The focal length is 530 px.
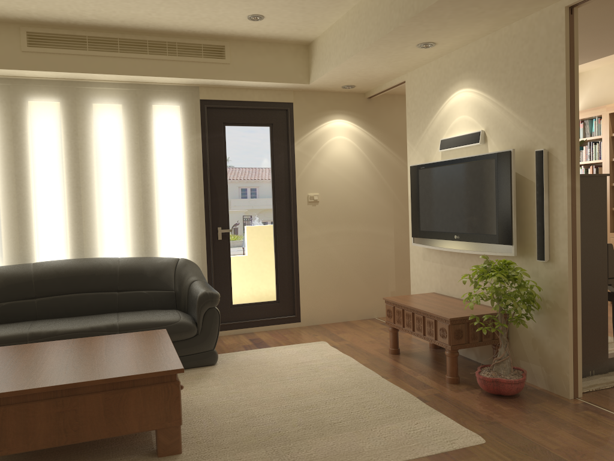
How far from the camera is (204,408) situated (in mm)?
3573

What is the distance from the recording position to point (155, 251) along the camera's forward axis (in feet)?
17.5

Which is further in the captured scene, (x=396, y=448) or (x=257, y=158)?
(x=257, y=158)

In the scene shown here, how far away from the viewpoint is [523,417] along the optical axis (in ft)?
10.7

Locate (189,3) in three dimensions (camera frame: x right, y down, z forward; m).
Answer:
(-0.95, -1.83, 4.29)

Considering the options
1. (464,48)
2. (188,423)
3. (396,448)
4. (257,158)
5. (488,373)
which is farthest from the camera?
(257,158)

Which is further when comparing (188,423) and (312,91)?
(312,91)

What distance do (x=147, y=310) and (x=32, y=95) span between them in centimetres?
227

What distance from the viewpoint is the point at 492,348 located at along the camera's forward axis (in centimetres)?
422

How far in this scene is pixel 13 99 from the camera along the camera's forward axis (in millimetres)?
4862

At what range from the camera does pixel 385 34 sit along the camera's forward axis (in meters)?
3.99

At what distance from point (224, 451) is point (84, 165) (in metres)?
3.29

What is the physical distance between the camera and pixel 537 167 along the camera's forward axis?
363 centimetres

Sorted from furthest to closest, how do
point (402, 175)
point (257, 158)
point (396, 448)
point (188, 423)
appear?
point (402, 175) > point (257, 158) > point (188, 423) > point (396, 448)

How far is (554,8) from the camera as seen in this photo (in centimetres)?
348

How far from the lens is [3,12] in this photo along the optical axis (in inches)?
171

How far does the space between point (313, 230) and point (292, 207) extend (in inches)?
14.3

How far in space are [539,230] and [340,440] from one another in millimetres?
1944

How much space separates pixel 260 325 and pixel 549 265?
123 inches

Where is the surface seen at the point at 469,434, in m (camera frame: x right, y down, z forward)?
(0.93, 1.16, 3.03)

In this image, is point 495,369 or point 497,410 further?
point 495,369

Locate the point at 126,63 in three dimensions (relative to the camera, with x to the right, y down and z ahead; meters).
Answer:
(-1.67, -1.54, 4.92)

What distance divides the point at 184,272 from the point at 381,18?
9.39 ft
